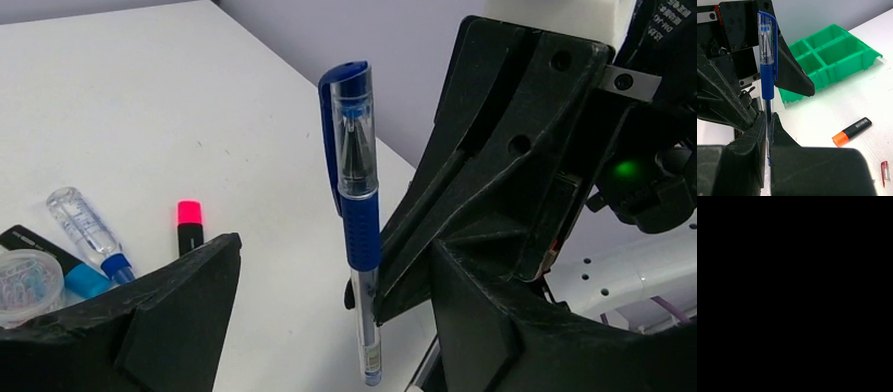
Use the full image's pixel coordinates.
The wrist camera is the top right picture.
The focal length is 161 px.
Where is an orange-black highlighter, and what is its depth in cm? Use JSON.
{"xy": [851, 131], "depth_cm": 39.7}
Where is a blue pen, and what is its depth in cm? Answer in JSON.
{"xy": [767, 57], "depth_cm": 11.7}
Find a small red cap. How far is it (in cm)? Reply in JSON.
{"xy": [884, 170], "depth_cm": 32.8}
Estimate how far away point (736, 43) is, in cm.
17.8
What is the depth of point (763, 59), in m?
0.118
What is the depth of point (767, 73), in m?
0.122
